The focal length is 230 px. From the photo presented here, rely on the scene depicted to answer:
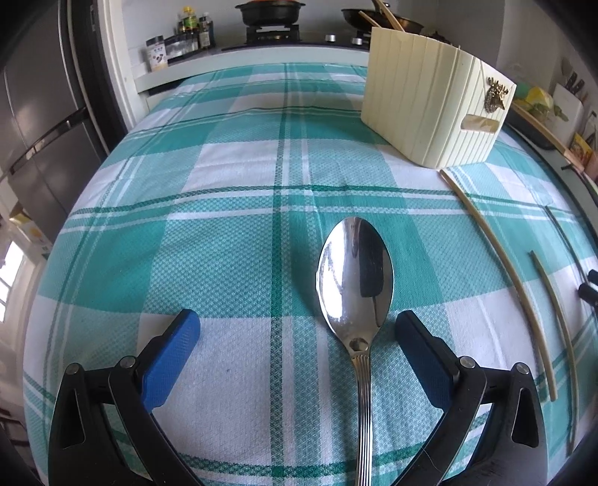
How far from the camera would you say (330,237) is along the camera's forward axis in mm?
117

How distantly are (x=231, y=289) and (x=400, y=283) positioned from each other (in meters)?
0.095

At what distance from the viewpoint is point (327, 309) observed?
0.108 meters

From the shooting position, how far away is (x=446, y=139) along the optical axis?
0.162m

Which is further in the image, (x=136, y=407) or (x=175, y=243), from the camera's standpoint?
(x=175, y=243)

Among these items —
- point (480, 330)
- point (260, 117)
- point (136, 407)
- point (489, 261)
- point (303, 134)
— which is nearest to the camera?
point (136, 407)

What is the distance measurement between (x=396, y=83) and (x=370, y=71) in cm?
4.4

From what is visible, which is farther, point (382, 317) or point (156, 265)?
point (156, 265)

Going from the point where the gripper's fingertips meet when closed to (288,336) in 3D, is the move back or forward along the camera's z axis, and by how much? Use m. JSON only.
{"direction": "back", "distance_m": 0.025}

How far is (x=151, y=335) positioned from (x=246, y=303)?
59mm

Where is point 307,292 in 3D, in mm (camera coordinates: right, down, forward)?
(5, 23, 120)

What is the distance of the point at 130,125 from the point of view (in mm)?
460

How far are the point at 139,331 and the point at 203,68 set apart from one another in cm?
63.8

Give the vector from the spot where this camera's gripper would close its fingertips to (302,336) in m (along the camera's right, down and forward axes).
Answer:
(0.003, 0.008, -0.024)

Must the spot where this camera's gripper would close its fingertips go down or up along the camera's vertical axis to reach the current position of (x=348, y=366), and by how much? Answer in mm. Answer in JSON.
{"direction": "down", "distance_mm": 21}

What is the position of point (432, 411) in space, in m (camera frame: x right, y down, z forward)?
(0.068, 0.082, 0.079)

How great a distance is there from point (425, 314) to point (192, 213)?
6.49 inches

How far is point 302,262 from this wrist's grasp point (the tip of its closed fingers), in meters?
0.027

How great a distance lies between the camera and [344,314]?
10.7 cm

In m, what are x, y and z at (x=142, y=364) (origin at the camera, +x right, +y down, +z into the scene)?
(-0.056, 0.042, 0.062)

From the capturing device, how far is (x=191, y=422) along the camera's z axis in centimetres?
7.8

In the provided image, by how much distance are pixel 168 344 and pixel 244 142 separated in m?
0.195

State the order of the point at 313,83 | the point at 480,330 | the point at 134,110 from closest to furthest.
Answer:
1. the point at 480,330
2. the point at 313,83
3. the point at 134,110

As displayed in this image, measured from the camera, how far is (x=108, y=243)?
138 mm

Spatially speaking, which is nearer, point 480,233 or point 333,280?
point 333,280

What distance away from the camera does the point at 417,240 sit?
0.141 metres

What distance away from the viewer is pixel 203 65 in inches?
16.89
